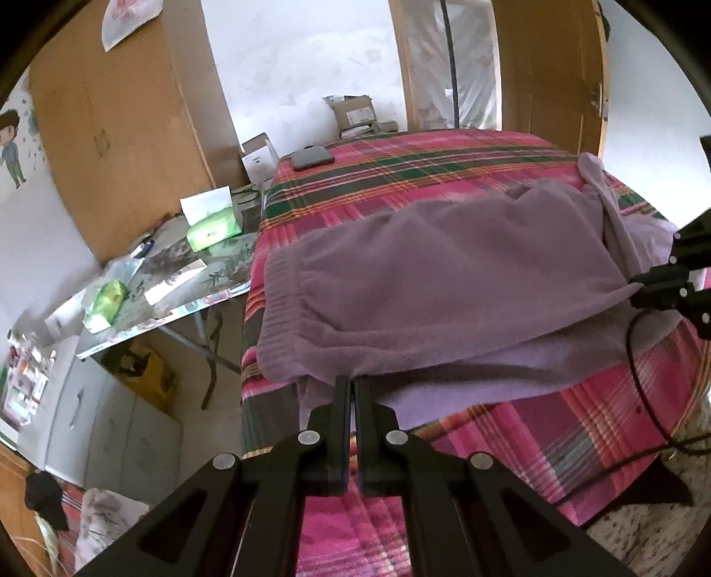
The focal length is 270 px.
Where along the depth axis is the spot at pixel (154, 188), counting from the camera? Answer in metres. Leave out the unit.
0.803

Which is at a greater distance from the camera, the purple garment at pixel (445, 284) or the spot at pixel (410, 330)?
purple garment at pixel (445, 284)

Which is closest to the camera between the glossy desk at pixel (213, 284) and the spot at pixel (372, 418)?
spot at pixel (372, 418)

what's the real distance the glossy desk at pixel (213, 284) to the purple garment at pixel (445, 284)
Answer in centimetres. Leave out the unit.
44.4

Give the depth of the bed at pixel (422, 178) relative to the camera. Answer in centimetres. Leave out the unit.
34.6

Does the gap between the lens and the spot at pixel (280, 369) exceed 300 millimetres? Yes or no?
No.

